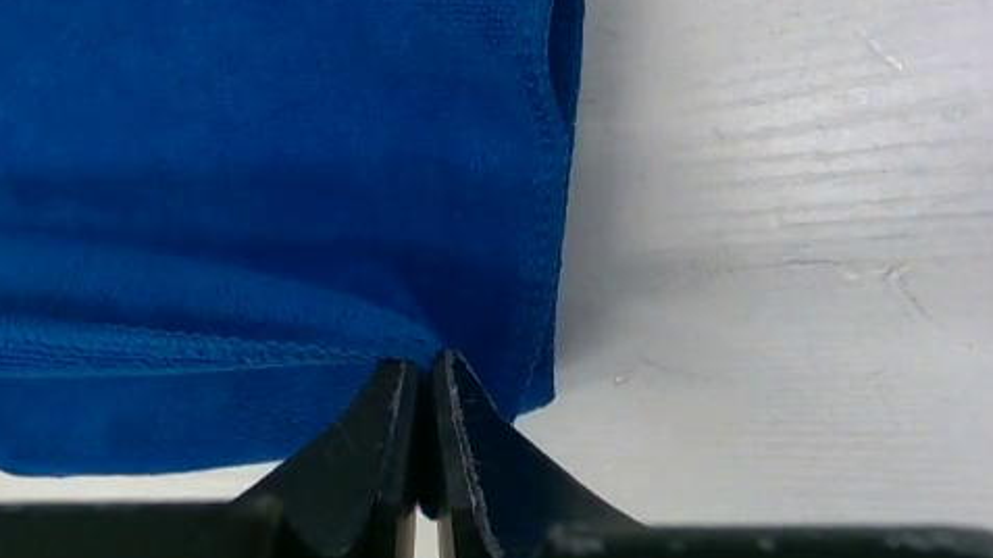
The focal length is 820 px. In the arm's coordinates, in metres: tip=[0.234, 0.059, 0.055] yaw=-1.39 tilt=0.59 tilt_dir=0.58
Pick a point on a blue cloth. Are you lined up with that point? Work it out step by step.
Blue cloth: at (109, 192)
Spot straight below the gripper: (467, 297)
Error right in the picture ≈ -0.089 m
Error up in the picture ≈ 0.017 m
Picture right, in the arm's axes = (cos(yaw), sin(yaw)) = (cos(-1.39), sin(-1.39)) = (0.180, -0.984)
Picture up, in the arm's axes = (-sin(yaw), cos(yaw)) = (0.984, 0.180)
Move = error right × picture right + error up × picture up = -0.089 × (0.180, -0.984) + 0.017 × (0.984, 0.180) = (0.001, 0.091) m
New position = tip + move = (0.234, 0.059) + (0.001, 0.091) = (0.235, 0.150) m
Length of the move = √(0.001² + 0.091²) = 0.091 m
Lined up (within 0.02 m)? 0.091 ≥ 0.02, so no
